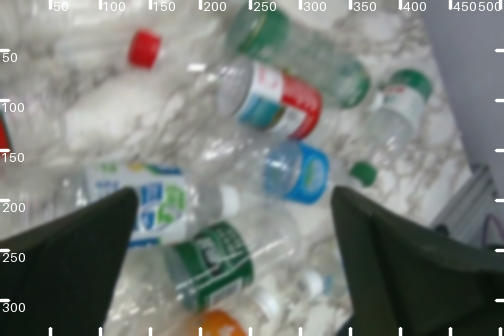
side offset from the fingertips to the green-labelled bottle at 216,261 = left 0.8 in
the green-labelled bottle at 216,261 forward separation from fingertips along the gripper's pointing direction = 1.1 in
